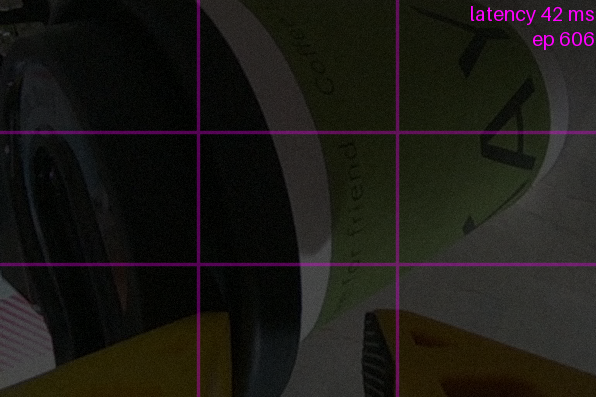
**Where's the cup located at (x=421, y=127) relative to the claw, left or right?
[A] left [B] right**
[B]

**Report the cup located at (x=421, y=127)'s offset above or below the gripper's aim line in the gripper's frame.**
2.0 cm up

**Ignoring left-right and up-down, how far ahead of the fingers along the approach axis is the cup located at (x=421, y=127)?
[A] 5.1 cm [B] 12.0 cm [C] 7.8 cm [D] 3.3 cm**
[D]

